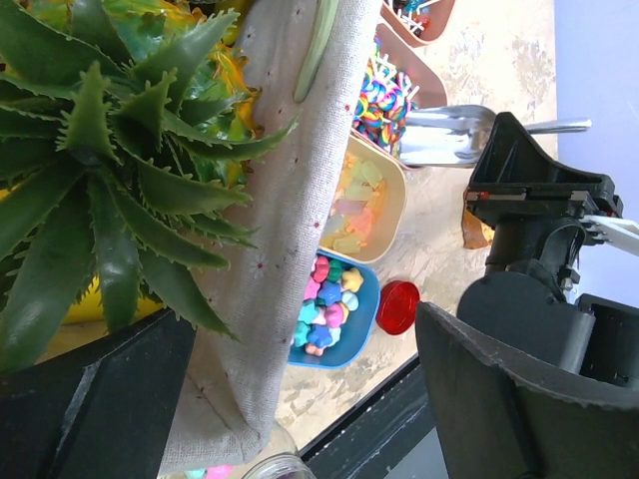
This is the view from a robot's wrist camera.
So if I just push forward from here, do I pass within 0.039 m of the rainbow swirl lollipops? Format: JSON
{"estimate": false}
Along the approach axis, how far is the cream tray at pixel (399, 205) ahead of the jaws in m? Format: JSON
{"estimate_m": 0.200}
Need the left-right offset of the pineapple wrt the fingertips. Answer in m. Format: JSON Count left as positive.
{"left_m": 0.043}
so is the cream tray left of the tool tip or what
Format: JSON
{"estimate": false}
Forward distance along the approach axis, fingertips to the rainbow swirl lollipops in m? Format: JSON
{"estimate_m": 0.230}
